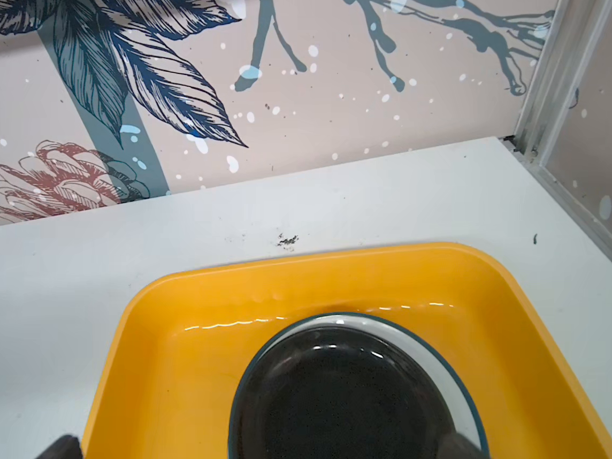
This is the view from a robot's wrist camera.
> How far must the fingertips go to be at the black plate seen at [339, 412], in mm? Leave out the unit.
198
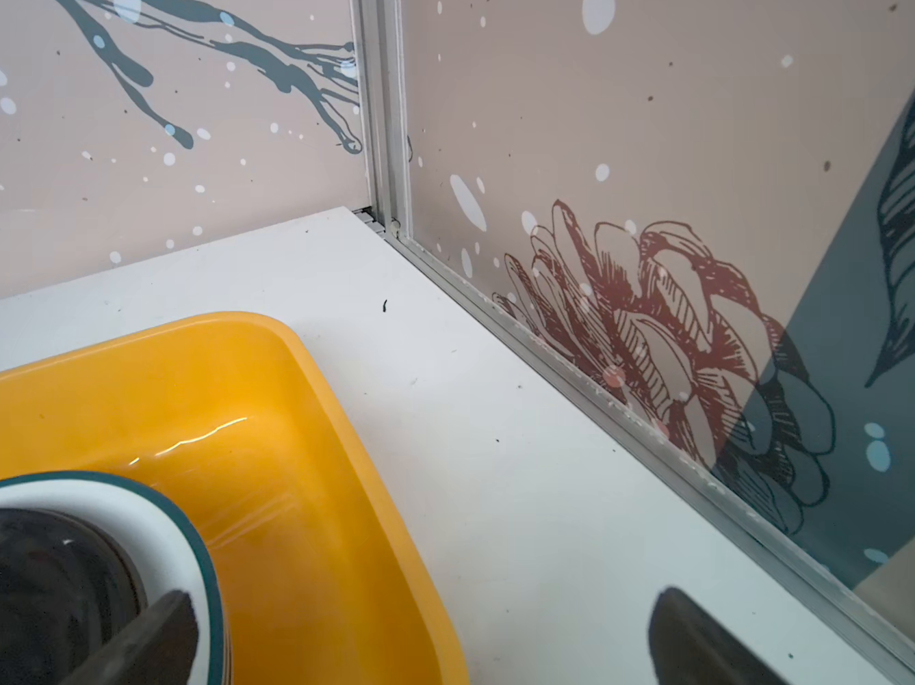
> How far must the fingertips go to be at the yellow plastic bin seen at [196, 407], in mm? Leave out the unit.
219
